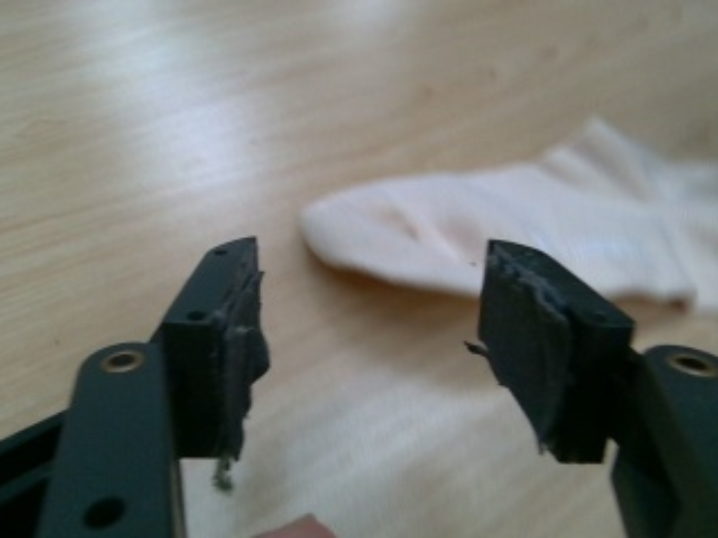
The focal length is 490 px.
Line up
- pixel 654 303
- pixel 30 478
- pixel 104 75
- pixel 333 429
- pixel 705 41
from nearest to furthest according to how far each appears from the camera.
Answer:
pixel 30 478 < pixel 333 429 < pixel 654 303 < pixel 104 75 < pixel 705 41

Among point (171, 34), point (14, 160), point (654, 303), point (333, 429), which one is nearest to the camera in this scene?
point (333, 429)

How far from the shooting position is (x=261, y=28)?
0.28m

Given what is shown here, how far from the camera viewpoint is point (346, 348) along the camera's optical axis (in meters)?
0.15

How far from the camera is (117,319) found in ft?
0.48

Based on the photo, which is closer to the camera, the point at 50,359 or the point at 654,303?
the point at 50,359

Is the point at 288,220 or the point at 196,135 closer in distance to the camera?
the point at 288,220

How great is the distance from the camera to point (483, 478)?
126 mm

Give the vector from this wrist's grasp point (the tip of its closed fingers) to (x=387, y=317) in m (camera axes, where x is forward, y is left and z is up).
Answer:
(0.042, -0.008, -0.008)

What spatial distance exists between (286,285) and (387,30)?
19.7 cm

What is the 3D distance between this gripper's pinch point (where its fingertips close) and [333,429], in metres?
0.04

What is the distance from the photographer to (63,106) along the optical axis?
0.22m

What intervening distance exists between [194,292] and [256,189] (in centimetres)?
11.5

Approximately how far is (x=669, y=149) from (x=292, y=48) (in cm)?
19.3

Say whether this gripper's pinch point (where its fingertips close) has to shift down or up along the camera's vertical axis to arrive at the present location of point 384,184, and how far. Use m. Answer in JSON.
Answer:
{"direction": "up", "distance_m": 0.039}

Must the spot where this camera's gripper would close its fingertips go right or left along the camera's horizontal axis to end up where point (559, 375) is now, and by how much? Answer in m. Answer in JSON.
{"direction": "right", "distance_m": 0.029}

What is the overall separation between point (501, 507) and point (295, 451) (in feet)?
0.17

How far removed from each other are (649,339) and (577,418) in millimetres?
100

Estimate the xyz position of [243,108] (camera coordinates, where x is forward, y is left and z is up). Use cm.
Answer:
(22.6, 5.5, 7.6)

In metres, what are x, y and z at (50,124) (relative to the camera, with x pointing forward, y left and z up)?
(0.209, 0.139, 0.065)

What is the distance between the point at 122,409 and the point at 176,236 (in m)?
0.12

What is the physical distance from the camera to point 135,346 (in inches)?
2.85

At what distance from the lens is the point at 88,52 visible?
0.828 feet

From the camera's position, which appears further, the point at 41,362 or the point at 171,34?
the point at 171,34

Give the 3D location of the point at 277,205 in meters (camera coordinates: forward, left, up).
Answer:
(0.185, 0.032, 0.024)

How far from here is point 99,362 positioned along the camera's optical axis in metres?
0.07

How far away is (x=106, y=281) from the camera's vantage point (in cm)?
15.6
